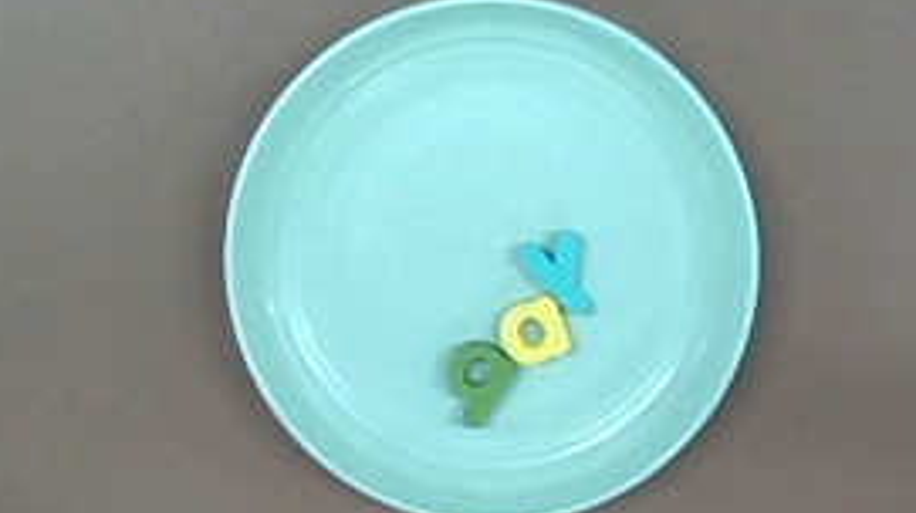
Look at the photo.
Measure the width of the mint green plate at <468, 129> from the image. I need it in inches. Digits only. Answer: 7.9
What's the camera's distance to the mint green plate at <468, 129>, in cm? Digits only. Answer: 49.3
